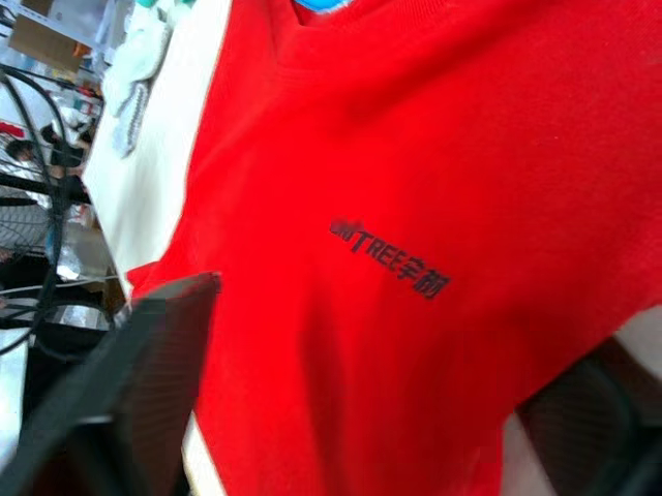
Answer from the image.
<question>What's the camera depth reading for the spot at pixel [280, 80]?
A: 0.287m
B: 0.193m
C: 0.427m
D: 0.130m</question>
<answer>B</answer>
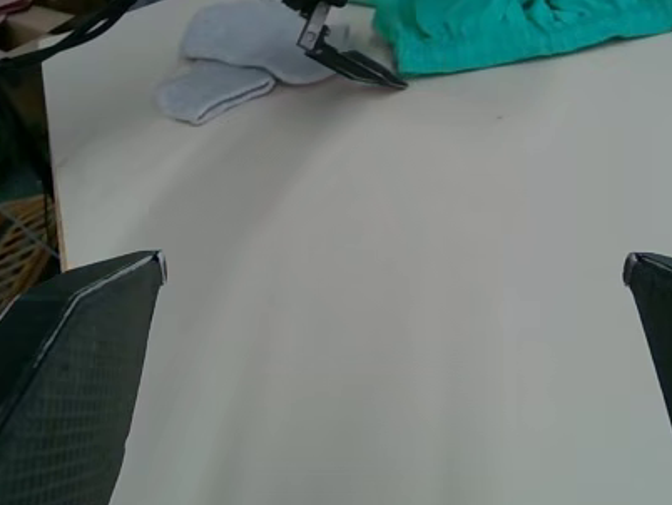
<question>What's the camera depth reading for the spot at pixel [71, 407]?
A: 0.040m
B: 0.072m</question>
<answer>B</answer>
